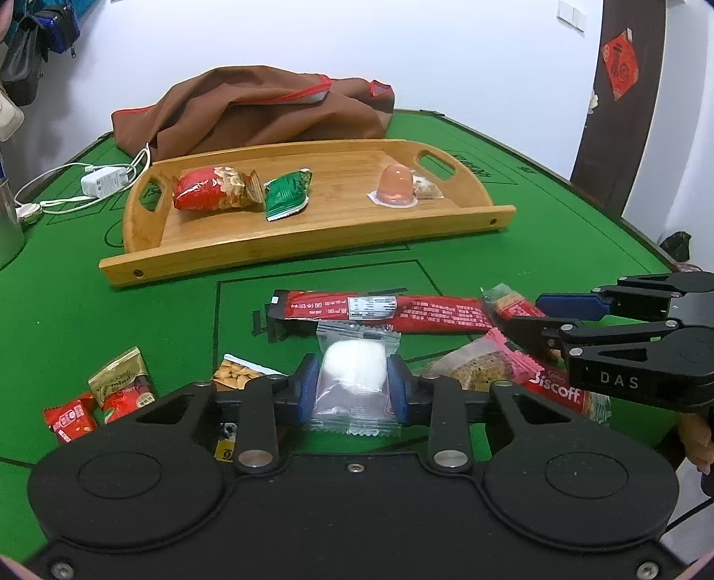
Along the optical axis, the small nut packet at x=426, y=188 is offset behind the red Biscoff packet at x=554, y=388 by 19.3 cm.
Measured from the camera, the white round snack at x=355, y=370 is 14.5 cm away.
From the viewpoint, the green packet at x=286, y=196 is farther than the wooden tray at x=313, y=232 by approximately 4.2 cm.
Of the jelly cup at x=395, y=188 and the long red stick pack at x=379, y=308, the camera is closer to the long red stick pack.
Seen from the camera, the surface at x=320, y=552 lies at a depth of 3.7 cm.
